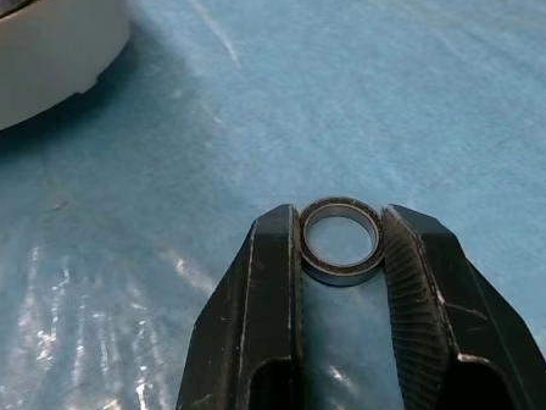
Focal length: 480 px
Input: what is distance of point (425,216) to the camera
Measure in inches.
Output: 3.6
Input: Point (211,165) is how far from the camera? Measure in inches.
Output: 4.8
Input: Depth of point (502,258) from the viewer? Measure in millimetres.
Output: 105
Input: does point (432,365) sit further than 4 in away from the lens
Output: nope
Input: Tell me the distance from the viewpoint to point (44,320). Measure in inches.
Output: 3.9
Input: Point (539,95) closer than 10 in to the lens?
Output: yep
